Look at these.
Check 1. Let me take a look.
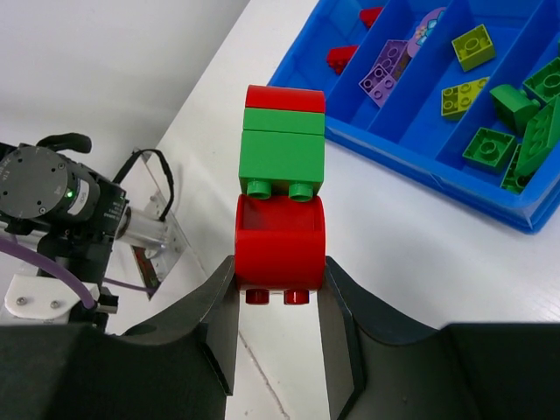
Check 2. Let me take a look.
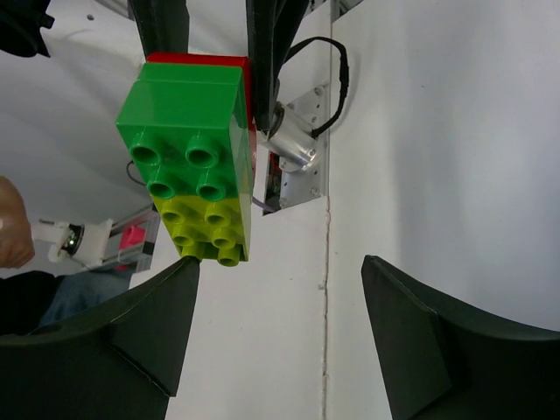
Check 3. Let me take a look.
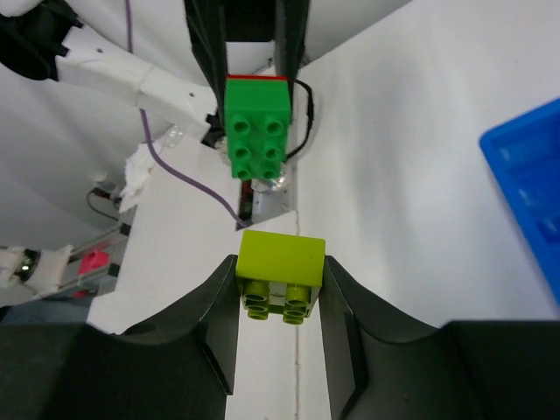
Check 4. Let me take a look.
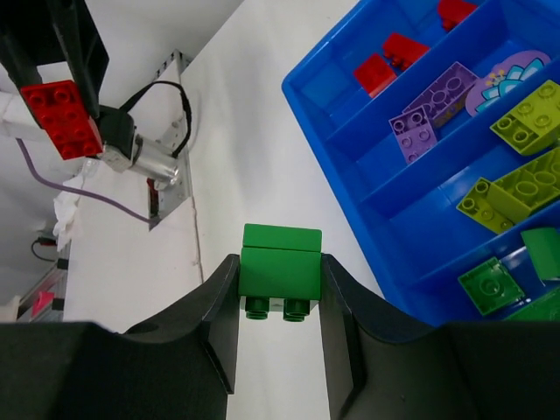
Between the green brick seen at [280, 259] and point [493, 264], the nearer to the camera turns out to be the green brick seen at [280, 259].
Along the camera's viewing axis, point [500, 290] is 24 centimeters out.
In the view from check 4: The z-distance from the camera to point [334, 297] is 10 centimeters.
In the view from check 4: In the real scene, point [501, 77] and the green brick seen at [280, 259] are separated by 25 centimeters, point to point.
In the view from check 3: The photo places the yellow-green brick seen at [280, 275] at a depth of 12 centimeters.
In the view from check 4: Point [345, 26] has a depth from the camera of 34 centimeters.
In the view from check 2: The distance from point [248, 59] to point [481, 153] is 31 centimeters.
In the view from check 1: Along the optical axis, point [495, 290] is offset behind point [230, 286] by 18 centimeters.
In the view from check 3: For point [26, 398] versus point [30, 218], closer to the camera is point [26, 398].
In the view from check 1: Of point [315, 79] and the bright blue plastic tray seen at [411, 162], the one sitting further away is point [315, 79].
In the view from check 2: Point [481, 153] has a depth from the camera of 34 centimeters.
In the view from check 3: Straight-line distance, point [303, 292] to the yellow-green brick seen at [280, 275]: 1 centimeter.
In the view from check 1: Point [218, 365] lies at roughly 8 centimeters from the camera.
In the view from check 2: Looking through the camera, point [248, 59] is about 12 centimeters away.
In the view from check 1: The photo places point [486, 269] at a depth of 30 centimeters.
